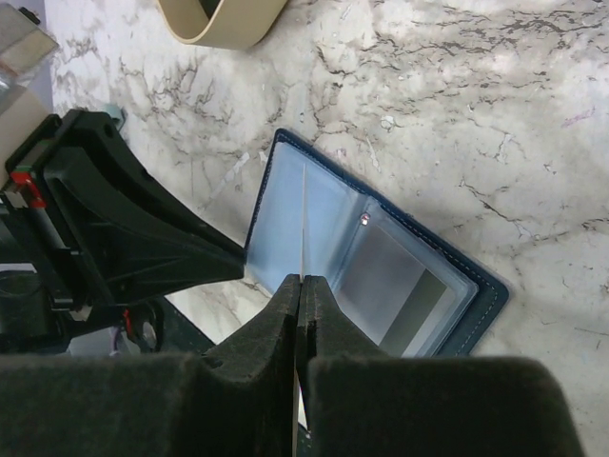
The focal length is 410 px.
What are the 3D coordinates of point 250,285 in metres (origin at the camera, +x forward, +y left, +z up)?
(0.309, 0.040, -0.042)

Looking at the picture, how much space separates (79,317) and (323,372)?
25.3 cm

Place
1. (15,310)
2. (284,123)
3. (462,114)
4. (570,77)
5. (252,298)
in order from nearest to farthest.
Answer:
(570,77), (462,114), (284,123), (252,298), (15,310)

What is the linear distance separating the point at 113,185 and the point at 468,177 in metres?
0.186

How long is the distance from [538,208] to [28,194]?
22.0 centimetres

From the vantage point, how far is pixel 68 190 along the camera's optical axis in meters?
0.200

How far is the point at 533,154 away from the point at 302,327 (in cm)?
11.9

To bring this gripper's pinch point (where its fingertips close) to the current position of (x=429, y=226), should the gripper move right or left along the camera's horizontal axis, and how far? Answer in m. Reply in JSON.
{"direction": "right", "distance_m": 0.058}

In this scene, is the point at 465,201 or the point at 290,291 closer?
the point at 290,291

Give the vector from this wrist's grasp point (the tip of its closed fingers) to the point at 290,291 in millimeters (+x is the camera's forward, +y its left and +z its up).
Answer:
(-29, 5, 1)

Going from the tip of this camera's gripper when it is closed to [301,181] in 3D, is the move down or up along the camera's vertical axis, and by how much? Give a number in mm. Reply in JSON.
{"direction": "up", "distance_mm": 46}

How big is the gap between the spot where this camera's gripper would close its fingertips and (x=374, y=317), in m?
0.075

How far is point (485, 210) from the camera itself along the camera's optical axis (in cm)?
17.1

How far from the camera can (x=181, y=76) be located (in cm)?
33.5

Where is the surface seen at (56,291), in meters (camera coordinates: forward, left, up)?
(0.229, 0.134, -0.034)

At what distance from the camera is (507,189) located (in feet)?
0.535

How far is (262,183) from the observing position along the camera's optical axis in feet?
0.881

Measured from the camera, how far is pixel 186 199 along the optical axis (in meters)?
0.360

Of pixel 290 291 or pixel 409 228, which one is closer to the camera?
pixel 290 291

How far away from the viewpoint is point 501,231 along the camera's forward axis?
0.167 metres

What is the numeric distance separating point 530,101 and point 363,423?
160 mm

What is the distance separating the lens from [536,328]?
163 mm

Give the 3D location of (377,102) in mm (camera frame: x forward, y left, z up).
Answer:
(203, -36, 62)

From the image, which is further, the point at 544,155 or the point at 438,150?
the point at 438,150

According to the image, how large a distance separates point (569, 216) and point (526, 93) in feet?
0.162

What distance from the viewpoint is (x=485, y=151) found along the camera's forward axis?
16.8 cm

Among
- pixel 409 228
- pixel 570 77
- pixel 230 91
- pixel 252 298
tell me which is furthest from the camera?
pixel 252 298
